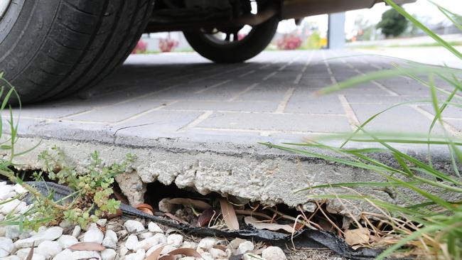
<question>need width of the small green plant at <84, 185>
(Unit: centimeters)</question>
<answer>Roughly 11.0cm.</answer>
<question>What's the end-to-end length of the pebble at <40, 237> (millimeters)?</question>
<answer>Roughly 54mm.</answer>
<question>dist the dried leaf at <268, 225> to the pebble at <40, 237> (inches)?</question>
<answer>Roughly 9.9in.</answer>
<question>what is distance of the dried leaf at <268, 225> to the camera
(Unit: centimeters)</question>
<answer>Roughly 56.8cm.</answer>
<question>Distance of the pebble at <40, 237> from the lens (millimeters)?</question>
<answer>Roughly 545mm.</answer>
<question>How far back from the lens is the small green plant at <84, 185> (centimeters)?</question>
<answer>Roughly 57.6cm.</answer>
